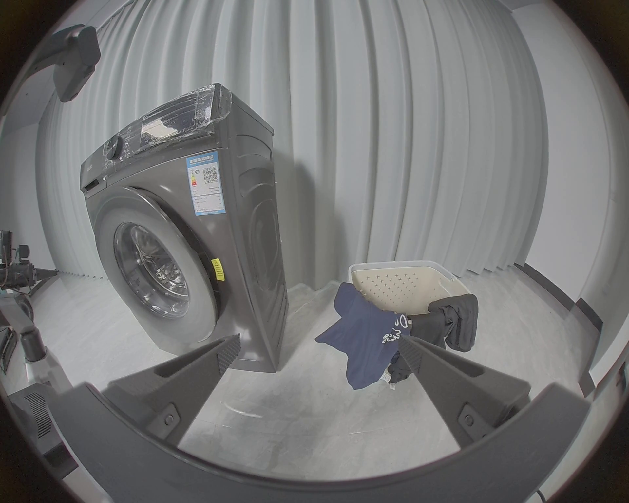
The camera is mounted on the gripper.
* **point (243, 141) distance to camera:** 0.319 meters
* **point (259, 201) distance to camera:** 0.448 meters
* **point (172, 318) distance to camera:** 0.418 meters
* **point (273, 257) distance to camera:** 0.588 meters
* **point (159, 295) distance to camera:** 0.445 meters
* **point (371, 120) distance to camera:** 0.622 meters
